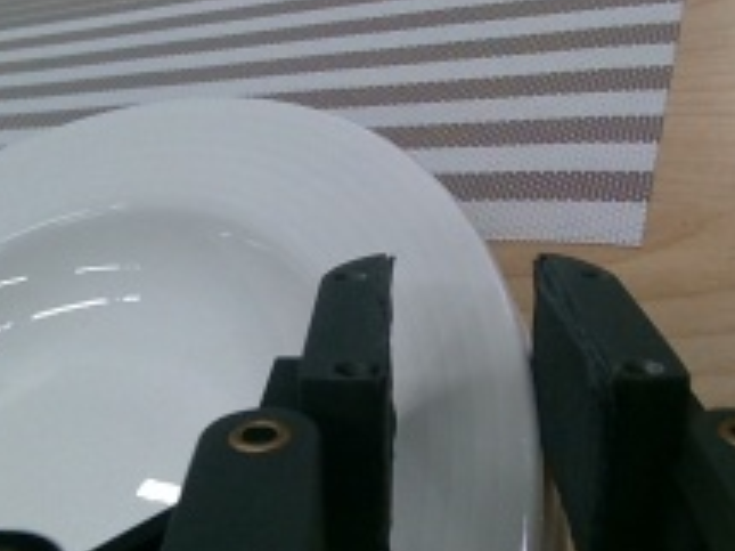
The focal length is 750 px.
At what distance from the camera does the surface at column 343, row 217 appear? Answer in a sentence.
The surface at column 343, row 217 lies at roughly 14.0 centimetres from the camera.
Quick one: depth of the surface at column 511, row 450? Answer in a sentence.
Along the camera's viewing axis, the surface at column 511, row 450 is 8.8 centimetres out.
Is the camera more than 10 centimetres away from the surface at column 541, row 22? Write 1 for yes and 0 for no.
1
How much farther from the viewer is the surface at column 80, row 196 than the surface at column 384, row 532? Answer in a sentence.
The surface at column 80, row 196 is farther from the camera than the surface at column 384, row 532 by 10.7 centimetres.
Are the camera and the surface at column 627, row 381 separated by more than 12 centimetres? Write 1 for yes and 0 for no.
0
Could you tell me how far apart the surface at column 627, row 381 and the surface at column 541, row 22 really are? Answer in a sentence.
The direct distance between the surface at column 627, row 381 and the surface at column 541, row 22 works out to 21.2 centimetres.
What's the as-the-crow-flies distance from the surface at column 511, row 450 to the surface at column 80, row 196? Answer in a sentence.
In the real scene, the surface at column 511, row 450 and the surface at column 80, row 196 are separated by 13.8 centimetres, point to point.
